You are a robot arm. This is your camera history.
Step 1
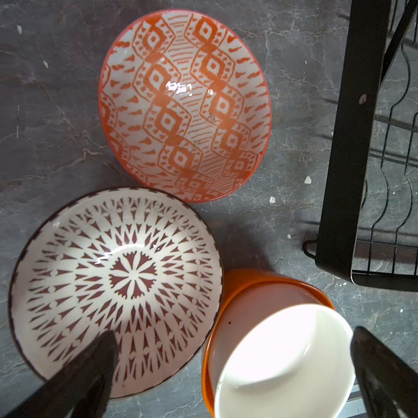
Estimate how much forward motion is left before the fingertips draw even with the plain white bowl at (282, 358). Around 59 millimetres.
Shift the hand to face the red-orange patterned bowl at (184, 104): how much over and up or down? Left 39 millimetres; up 71 millimetres.
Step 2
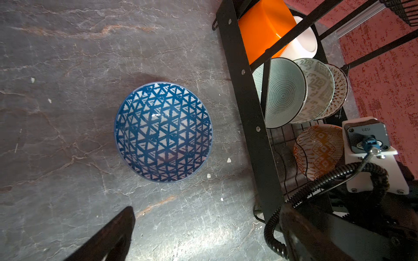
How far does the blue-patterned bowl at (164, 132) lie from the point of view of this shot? Around 223 millimetres.
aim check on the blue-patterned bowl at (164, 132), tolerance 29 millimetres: Nope.
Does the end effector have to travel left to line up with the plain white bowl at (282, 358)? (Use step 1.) Nope.
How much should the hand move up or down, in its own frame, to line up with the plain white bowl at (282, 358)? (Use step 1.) Down 102 millimetres.
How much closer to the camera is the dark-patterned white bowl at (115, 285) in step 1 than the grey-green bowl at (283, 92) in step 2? 84 millimetres.
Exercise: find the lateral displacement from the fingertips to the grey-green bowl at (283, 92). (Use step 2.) Right 136 millimetres.
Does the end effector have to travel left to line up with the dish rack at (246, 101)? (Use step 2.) Nope.
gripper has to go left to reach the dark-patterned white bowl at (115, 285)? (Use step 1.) Yep.
